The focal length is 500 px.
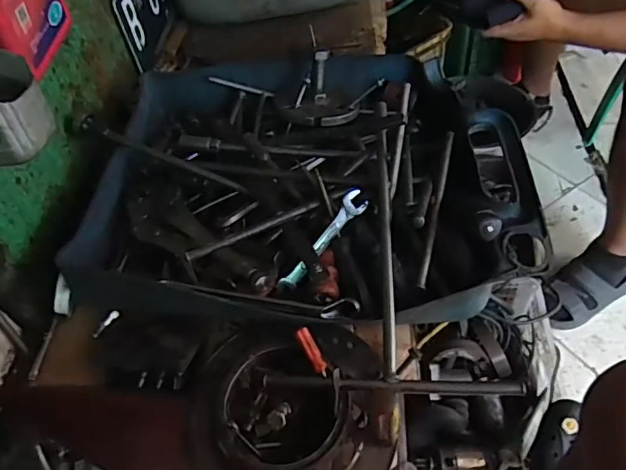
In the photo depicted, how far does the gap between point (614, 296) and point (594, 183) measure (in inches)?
16.05

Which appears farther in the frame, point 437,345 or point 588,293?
point 588,293

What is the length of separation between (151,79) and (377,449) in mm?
533

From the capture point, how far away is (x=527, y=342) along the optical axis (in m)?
1.021

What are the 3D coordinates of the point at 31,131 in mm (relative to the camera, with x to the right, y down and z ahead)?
(-201, -74, 359)

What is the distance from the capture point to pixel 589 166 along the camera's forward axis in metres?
1.472

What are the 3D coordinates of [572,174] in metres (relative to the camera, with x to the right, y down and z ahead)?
(0.756, -0.175, 1.462)

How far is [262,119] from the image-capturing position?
644 mm

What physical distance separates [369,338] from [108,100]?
47.4 centimetres

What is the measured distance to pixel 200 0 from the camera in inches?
31.93

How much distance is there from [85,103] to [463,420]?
0.763 meters

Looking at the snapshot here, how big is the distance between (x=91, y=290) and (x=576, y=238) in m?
1.222

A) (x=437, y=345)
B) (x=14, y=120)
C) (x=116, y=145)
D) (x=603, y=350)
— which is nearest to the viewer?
(x=14, y=120)

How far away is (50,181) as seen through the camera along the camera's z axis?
0.540 m

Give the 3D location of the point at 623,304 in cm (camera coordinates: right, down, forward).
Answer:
(71.6, 16.0, 115.8)

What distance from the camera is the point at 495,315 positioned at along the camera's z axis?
103.1cm

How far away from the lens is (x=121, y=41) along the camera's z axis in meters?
0.713

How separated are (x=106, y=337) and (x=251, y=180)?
0.715 ft

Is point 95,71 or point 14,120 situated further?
point 95,71

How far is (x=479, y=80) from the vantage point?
1.510m

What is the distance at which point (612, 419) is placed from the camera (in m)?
0.405

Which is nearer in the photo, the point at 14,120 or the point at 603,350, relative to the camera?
the point at 14,120

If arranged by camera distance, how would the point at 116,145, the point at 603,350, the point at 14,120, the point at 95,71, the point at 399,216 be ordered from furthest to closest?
the point at 603,350 > the point at 95,71 > the point at 116,145 > the point at 399,216 > the point at 14,120
